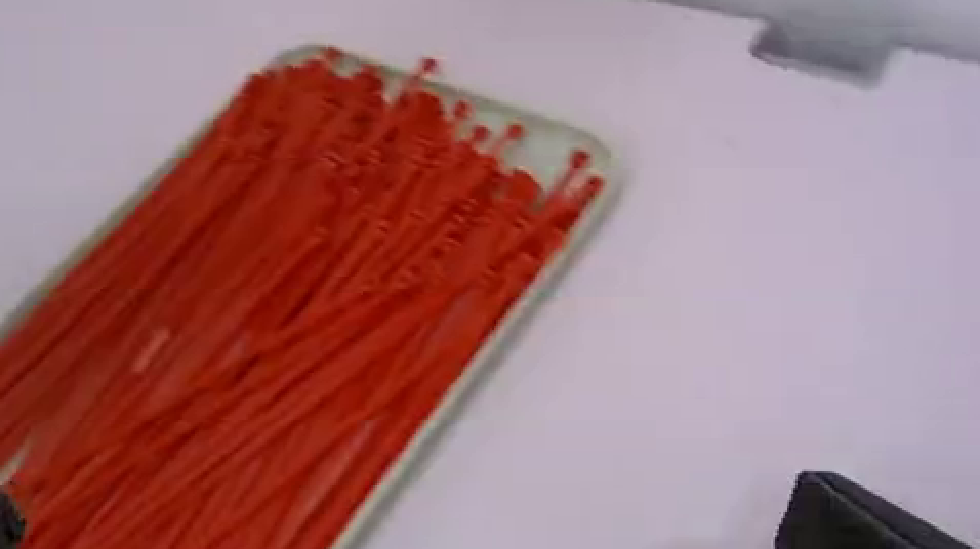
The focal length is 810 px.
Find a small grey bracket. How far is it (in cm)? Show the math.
Position in the image: (847, 58)
Edge pixels: (755, 37), (885, 66)
Size in the image = sqrt((885 - 755)^2 + (66 - 37)^2) = 133 px
Physical size: about 6.7 cm
Distance from the camera = focal length * physical size / size in the image = 810 * 6.7 / 133 = 40.8 cm
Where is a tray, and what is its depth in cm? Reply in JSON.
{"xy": [550, 140], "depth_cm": 43.8}
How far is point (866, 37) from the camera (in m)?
0.429
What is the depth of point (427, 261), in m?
0.400
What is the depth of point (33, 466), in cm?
40.5
